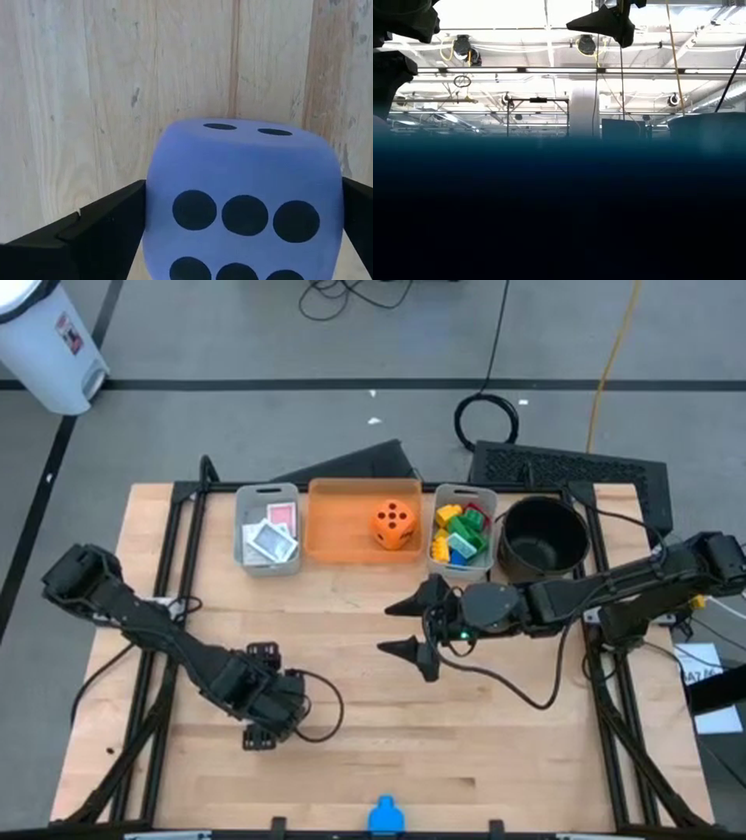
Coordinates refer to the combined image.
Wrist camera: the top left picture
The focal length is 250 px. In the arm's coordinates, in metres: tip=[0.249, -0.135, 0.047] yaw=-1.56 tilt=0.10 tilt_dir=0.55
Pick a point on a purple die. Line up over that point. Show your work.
Purple die: pixel (243, 203)
Going straight down, the gripper lands at: (240, 186)
Error right in the picture ≈ 0.001 m
Error up in the picture ≈ 0.002 m
Picture right, in the arm's axes = (cos(yaw), sin(yaw)) = (cos(-1.56), sin(-1.56)) = (0.011, -1.000)
Picture up, in the arm's axes = (-sin(yaw), cos(yaw)) = (1.000, 0.011)
Move = error right * picture right + error up * picture up = 0.001 * (0.011, -1.000) + 0.002 * (1.000, 0.011) = (0.002, -0.001) m
Goal = tip + move = (0.249, -0.135) + (0.002, -0.001) = (0.251, -0.136) m
Distance to move = sqrt(0.002^2 + (-0.001)^2) = 0.002 m
Lined up already (within 0.02 m)? 0.002 < 0.02, so yes
